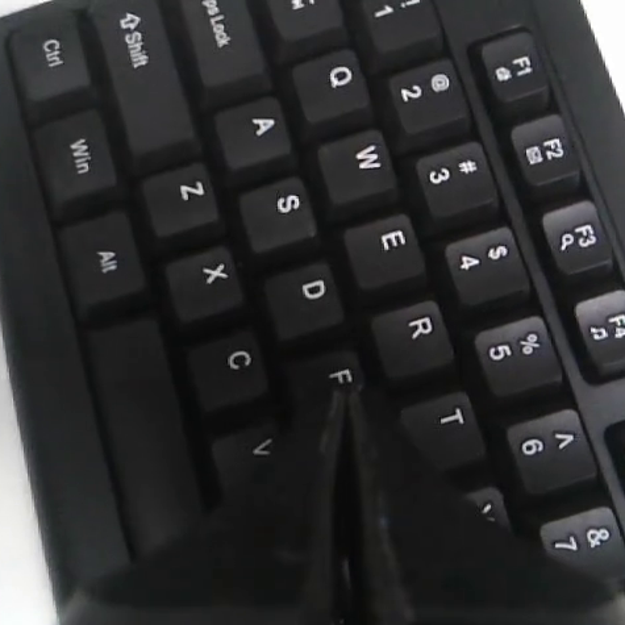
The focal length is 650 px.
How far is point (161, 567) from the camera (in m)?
0.059
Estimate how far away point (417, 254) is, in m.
0.134
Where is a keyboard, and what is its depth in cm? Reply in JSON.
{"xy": [254, 204], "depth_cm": 13.9}
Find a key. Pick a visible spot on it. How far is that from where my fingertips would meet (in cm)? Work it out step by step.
Where the fingertips would meet: at (345, 471), depth ≈ 12.0 cm
Key: at (149, 98), depth ≈ 14.4 cm
Forward = object depth − fingertip depth = 14.4 − 12.0 = 2.4 cm
Right of the fingertips ≈ -4.3 cm
Down from the fingertips ≈ -7.6 cm
Straight-line distance = √(forward² + right² + down²) = √(2.4² + (-4.3)² + (-7.6)²) = 9.1 cm
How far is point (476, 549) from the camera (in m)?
0.065
